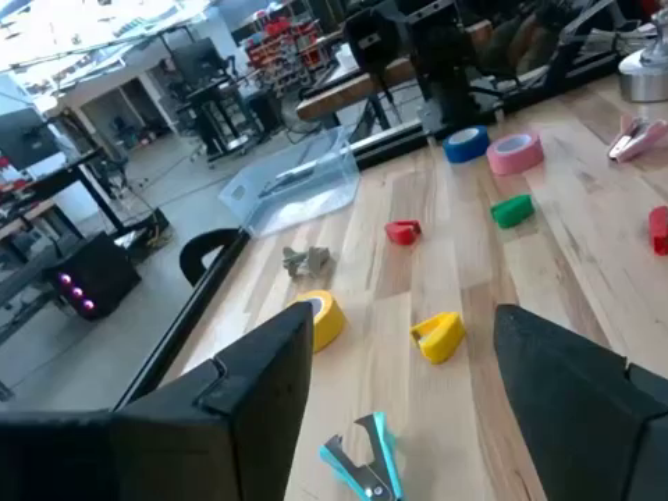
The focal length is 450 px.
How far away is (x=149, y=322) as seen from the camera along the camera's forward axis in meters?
2.995

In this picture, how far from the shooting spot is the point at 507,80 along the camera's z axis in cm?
70.8

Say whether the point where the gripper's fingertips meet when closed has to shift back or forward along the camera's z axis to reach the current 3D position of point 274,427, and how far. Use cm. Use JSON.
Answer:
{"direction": "back", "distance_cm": 3.2}

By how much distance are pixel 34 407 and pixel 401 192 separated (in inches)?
115.41

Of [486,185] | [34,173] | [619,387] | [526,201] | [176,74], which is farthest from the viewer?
[176,74]

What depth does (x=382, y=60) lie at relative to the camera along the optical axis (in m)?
0.539

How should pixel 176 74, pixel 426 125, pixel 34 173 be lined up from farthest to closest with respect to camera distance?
pixel 176 74 > pixel 34 173 > pixel 426 125

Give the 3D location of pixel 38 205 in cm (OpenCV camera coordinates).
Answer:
(-225.3, -34.5, 360.5)

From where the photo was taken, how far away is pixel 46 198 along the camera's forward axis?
146.27 inches

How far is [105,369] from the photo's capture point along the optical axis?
106.19 inches

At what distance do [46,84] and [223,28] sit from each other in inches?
71.86

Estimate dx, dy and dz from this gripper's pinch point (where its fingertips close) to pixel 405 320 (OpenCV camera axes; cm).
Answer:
(4.3, 3.9, 26.9)

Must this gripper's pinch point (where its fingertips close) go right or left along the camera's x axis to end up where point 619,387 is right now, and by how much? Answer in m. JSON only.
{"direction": "right", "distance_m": 0.024}

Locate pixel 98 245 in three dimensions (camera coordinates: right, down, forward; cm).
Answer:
(-173.7, -3.5, 346.2)

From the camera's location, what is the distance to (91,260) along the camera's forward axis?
11.138 feet

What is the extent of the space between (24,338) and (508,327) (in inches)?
174.02

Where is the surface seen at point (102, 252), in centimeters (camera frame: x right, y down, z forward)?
(-171.2, 1.6, 347.1)

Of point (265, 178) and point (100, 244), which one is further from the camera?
point (100, 244)

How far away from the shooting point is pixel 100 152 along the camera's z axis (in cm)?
404.0

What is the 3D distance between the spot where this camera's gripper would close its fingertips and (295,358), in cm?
3.4

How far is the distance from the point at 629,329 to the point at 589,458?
245 mm

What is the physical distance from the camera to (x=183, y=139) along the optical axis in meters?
5.246

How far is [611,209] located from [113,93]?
542.8 cm

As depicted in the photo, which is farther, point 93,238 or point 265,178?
point 93,238

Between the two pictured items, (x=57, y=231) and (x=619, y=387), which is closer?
(x=619, y=387)

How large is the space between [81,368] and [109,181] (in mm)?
2531

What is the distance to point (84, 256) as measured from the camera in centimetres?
336.4
